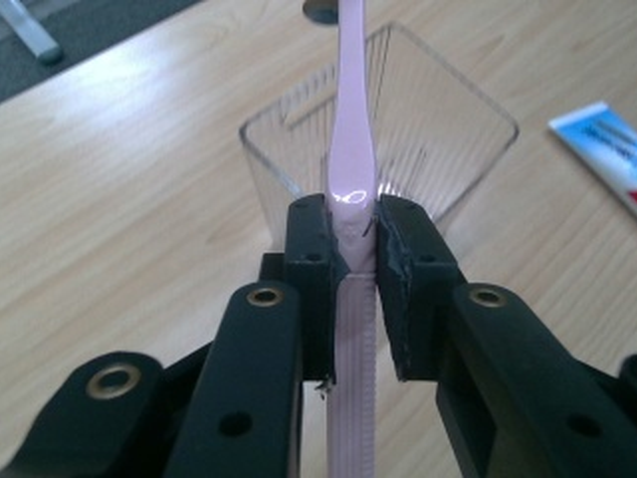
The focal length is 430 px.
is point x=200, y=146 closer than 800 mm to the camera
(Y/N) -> Y.
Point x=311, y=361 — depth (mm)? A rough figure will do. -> 84
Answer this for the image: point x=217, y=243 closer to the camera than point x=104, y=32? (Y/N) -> Y.
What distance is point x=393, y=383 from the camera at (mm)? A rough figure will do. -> 259
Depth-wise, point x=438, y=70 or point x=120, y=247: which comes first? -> point x=438, y=70
